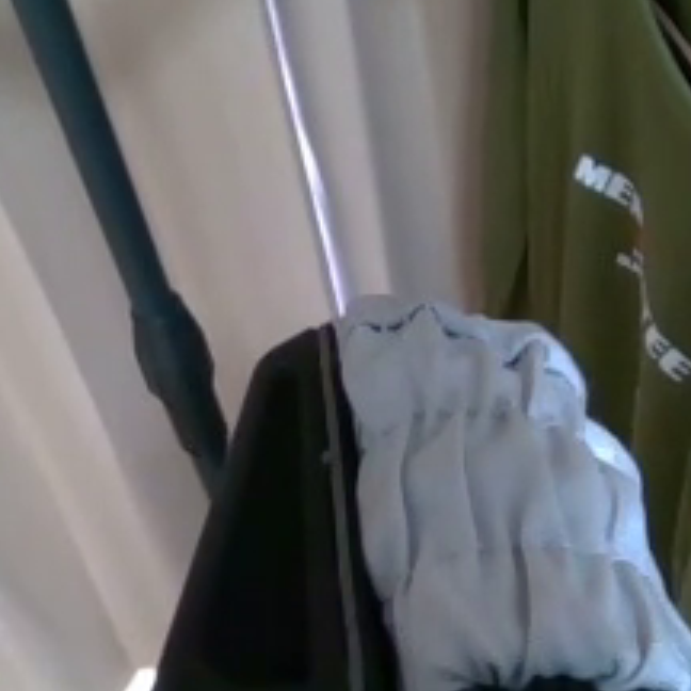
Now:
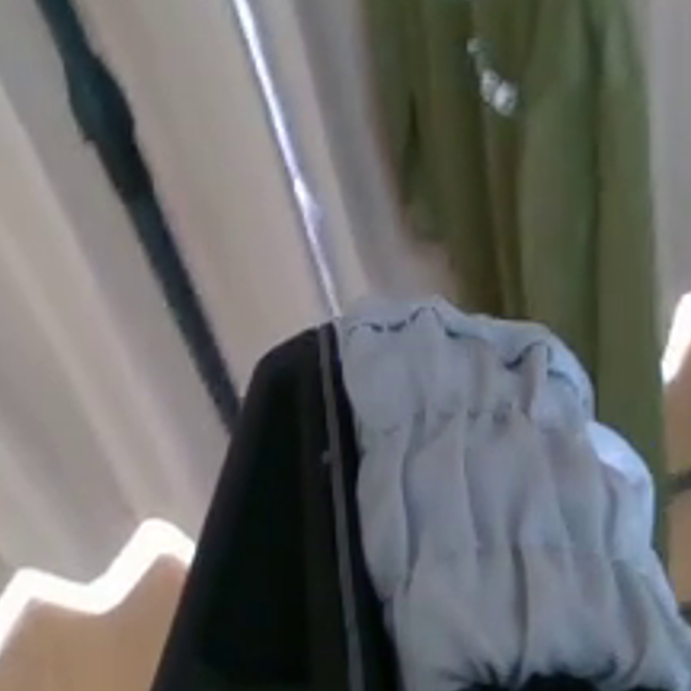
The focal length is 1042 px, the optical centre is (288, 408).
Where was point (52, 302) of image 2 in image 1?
[61, 463]
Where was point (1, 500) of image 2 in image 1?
out of view
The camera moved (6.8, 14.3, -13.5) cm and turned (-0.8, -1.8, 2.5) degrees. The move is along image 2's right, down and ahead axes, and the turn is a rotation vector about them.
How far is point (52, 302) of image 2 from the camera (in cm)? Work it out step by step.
In image 1: (61, 463)
Lens distortion: small
With the camera's turn undone = (61, 463) rotated by (0.8, 1.8, -2.5) degrees = (97, 457)
Shift in y = 457 − 302 = 155 px
Pixels from centre = 457 − 408 = 49 px
Depth = (focal length × move down − pixels from centre × move ahead) ÷ shift = (1042 × 14.3 − 49 × (-13.5)) ÷ 155 = (14900.6 − (-661.5)) ÷ 155 = 15562.1 ÷ 155 = 100.4 cm
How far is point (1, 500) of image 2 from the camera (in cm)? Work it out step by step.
In image 1: out of view, so can't triangulate
Depth ≈ 117.6 cm
